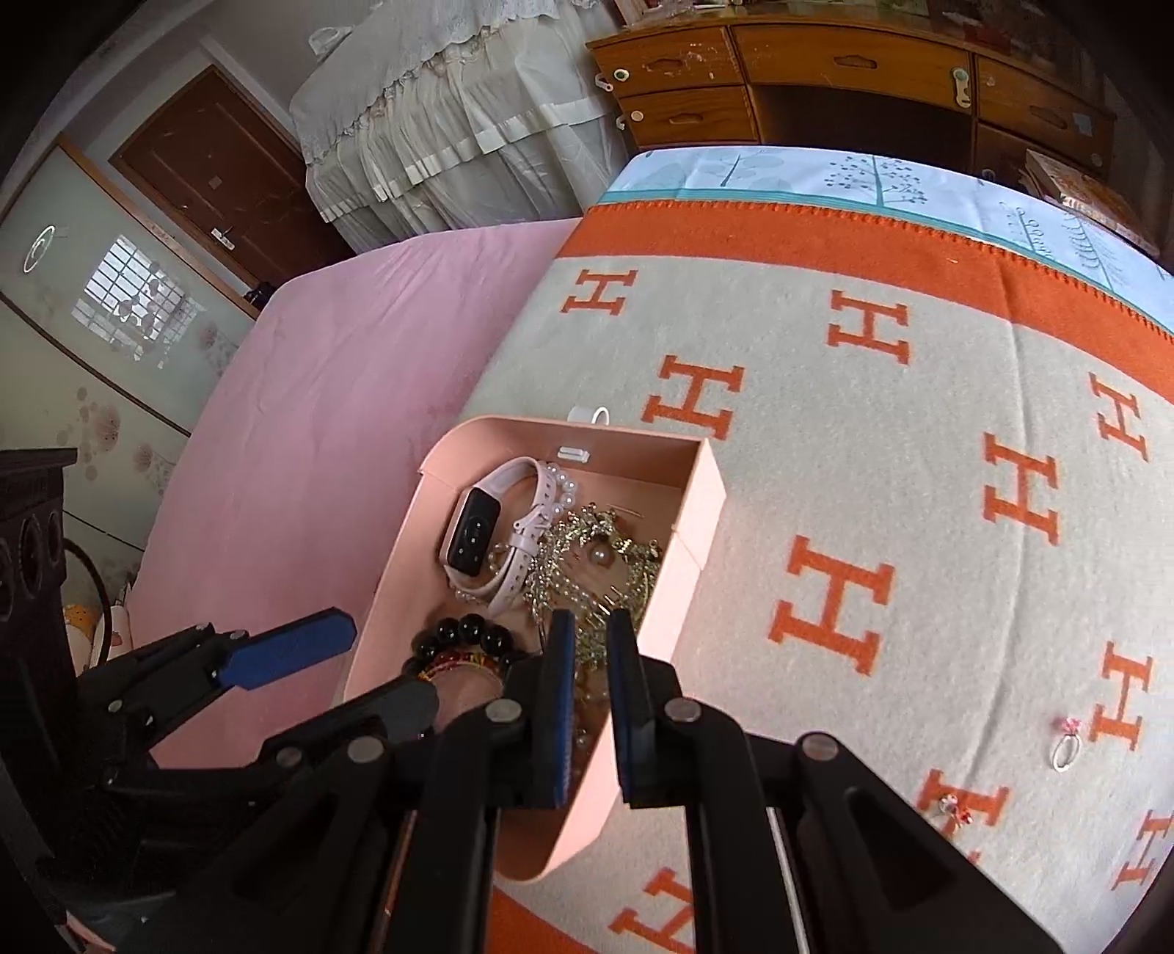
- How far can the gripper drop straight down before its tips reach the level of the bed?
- The tips are 6.0 centimetres up.
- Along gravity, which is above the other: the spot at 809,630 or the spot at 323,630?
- It's the spot at 323,630.
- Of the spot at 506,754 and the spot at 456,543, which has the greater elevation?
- The spot at 506,754 is higher.
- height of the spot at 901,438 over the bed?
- Its height is 0.0 centimetres.
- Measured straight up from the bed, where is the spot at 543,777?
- It's 11.1 centimetres up.
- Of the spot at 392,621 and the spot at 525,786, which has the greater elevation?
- The spot at 525,786 is higher.
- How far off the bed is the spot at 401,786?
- It's 12.4 centimetres up.
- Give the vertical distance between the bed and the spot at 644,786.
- It's 10.4 centimetres up.
